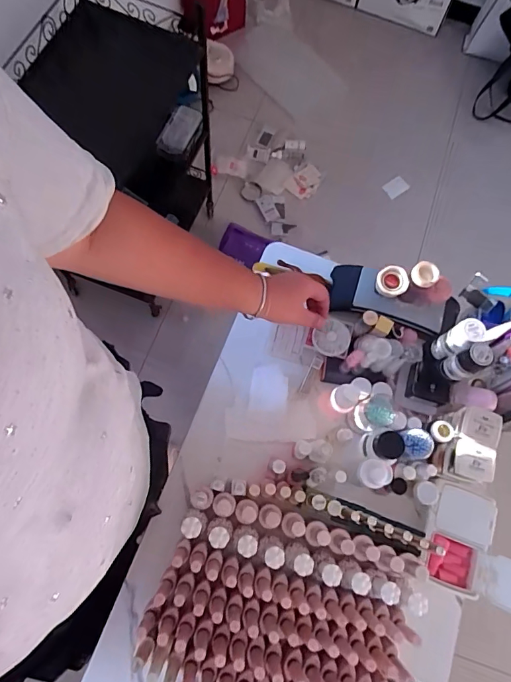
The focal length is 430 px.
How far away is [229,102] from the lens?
1.74 meters

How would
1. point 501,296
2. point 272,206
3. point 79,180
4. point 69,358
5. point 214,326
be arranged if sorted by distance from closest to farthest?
point 69,358
point 79,180
point 501,296
point 214,326
point 272,206

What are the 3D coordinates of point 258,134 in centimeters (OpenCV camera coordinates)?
(1.1, -79.5, 167.2)

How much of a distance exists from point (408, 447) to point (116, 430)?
37.2 cm

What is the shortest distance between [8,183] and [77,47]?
98.9 cm

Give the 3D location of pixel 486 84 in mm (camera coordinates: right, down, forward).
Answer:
(943, -1048, 1772)

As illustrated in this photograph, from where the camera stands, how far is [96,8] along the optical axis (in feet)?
3.38

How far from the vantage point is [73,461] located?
343 millimetres

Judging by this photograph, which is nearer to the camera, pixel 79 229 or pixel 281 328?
pixel 79 229

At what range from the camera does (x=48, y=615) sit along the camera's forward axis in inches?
13.38

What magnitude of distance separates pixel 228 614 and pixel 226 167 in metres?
1.50

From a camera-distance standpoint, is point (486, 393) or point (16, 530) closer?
point (16, 530)

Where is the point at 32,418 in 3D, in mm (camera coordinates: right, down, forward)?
(-131, 46, 256)

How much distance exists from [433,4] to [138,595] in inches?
87.08

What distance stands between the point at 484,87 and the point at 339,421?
181.3 cm

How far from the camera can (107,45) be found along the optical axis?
3.366 ft

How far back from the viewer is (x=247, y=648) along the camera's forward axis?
0.53 m

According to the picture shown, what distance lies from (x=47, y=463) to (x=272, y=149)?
5.303ft

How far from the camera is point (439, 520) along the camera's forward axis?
604mm

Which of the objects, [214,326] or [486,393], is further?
[214,326]

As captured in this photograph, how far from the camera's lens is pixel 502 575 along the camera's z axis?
1.905 ft

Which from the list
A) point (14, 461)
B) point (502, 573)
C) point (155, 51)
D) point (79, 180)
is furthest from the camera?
point (155, 51)

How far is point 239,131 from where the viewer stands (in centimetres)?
175.3
